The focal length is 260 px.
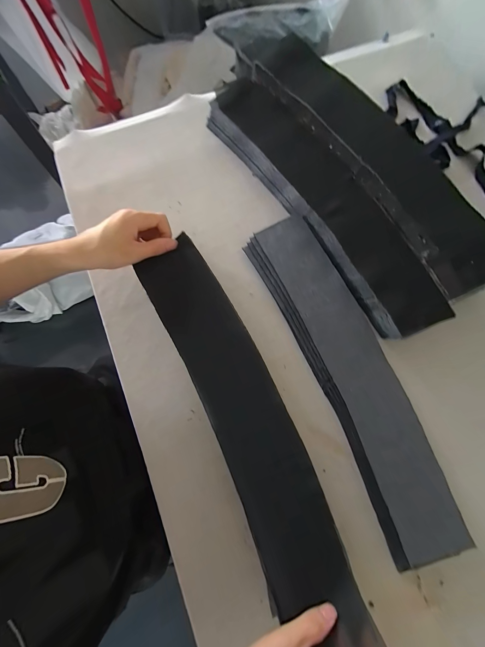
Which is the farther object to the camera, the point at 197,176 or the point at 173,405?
the point at 197,176

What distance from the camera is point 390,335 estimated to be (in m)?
0.386

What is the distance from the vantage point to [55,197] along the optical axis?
1.768 metres

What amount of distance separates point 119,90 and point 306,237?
1151 mm

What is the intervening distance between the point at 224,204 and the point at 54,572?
51.2 cm

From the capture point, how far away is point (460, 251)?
0.358 meters

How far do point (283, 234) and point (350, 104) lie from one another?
0.786 ft

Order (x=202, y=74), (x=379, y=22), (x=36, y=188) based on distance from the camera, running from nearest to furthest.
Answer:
(x=379, y=22) → (x=202, y=74) → (x=36, y=188)

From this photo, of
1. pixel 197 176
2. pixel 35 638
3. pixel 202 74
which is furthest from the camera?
pixel 202 74

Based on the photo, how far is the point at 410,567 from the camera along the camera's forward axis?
0.339 meters

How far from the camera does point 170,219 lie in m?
0.460

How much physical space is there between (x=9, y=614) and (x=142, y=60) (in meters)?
1.297

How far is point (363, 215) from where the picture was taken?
1.266ft

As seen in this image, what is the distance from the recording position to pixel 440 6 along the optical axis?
2.010 feet

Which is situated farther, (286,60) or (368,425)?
(286,60)

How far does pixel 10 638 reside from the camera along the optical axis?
19.4 centimetres

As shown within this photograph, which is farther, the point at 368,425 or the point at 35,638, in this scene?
the point at 368,425

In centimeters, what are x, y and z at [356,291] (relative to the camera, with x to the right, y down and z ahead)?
(18.1, -5.1, 41.6)

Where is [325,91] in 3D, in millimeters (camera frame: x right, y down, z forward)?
(136, -379, 427)

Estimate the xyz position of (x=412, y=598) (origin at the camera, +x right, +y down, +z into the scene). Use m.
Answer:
(0.222, 0.361, 0.343)

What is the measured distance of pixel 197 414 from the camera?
0.393 meters

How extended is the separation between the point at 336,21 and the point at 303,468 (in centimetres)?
98.8

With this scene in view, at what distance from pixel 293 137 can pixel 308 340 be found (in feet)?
1.109
